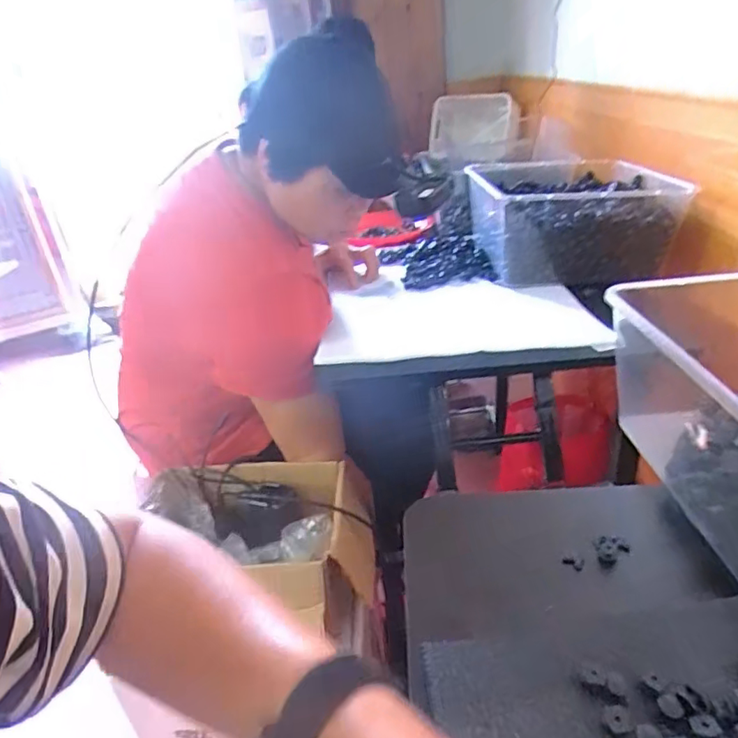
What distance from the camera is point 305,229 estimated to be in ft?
2.453

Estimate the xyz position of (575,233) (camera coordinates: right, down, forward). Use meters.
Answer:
(0.319, -0.209, 0.861)

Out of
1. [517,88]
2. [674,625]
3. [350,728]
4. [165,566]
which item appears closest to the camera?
[350,728]

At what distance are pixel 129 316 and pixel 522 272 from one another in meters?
0.600

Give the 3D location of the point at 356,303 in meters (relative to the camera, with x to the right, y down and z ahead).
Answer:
(-0.021, -0.111, 0.941)

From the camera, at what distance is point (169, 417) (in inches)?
33.43

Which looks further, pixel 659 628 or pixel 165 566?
pixel 659 628

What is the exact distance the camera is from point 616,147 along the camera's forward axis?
144.8 cm

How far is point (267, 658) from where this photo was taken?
0.816 feet

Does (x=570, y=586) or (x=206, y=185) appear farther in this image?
(x=206, y=185)

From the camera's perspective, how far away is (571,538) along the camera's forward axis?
430 millimetres

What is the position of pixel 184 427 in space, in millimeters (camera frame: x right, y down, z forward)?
(-282, 89, 853)

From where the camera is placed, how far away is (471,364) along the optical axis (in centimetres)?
68.8

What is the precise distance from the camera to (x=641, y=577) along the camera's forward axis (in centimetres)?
40.8

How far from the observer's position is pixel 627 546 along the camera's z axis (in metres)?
0.428

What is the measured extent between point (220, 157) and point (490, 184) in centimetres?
57.1

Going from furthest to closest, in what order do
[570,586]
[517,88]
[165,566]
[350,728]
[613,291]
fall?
[517,88] → [613,291] → [570,586] → [165,566] → [350,728]

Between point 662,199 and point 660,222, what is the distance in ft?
0.157

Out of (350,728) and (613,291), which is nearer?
(350,728)

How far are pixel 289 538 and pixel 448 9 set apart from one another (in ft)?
6.914

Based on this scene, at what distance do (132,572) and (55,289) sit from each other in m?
2.651

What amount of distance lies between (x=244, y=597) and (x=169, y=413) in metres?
0.622

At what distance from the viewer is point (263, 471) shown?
82.3 centimetres
